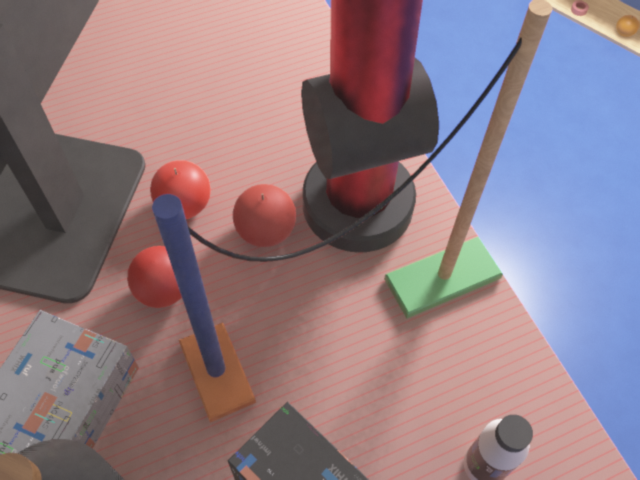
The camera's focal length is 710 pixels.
Less than 10 inches between the lens and the bottle near (499,448)?
(A) No
(B) Yes
Answer: A
Give me the range from the camera to the ball near (153,278).
(A) 29 inches
(B) 55 inches
(C) 16 inches
(D) 8 inches
Answer: A
Estimate the distance between the camera and the point at (45,319).
(A) 16 inches
(B) 50 inches
(C) 28 inches
Answer: C
What's the camera depth reading for the point at (514,127)?
(A) 255 inches
(B) 44 inches
(C) 79 inches
(D) 142 inches
Answer: C
For this image, determine the depth of the point at (46,456).
(A) 2 inches
(B) 5 inches
(C) 18 inches
(D) 9 inches
Answer: C
So is the point at (77,262) further from the camera than 40 inches, would you say?
(A) No
(B) Yes
Answer: A
Tell me the distance from the viewpoint to the point at (94,281).
(A) 32 inches
(B) 67 inches
Answer: A
